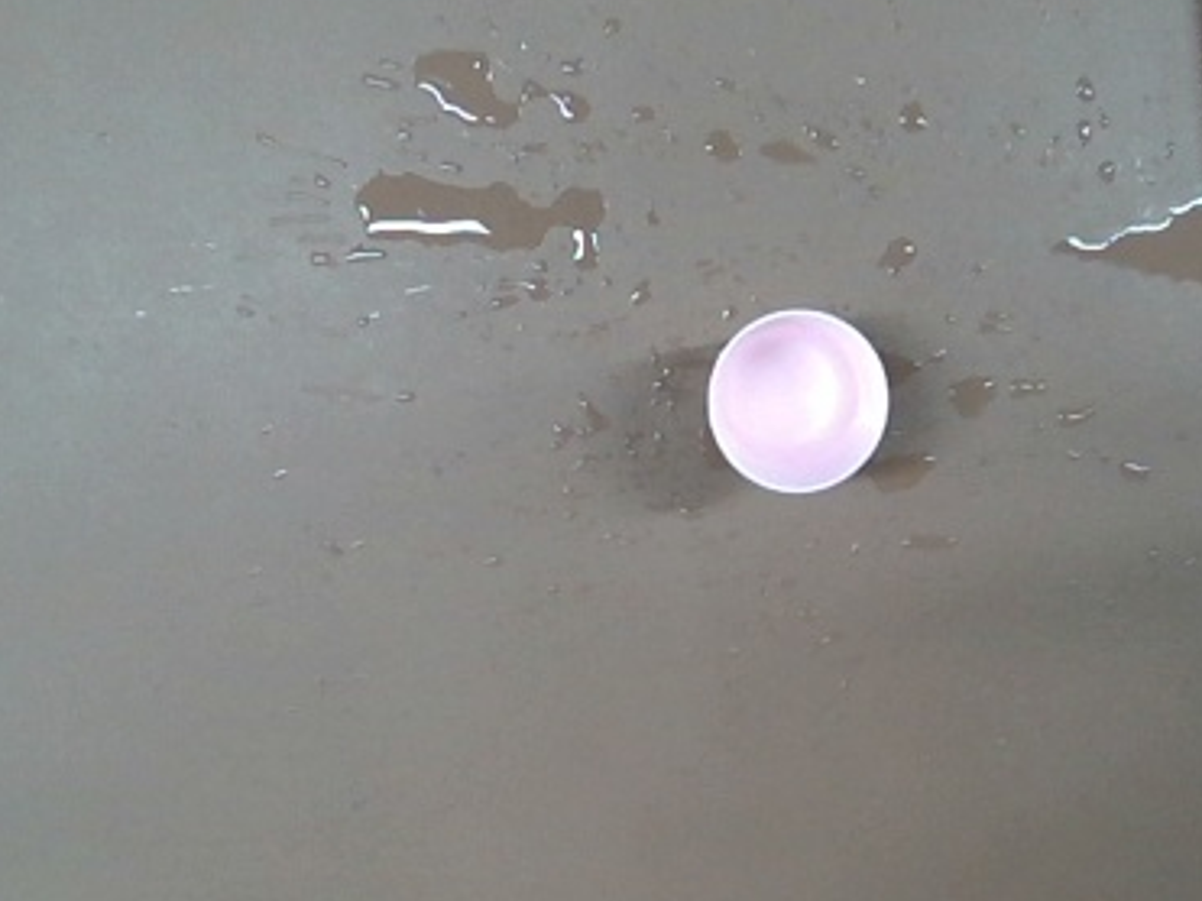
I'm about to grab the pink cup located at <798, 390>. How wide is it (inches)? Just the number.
3.1
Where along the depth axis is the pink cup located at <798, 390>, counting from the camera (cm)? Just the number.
57.9
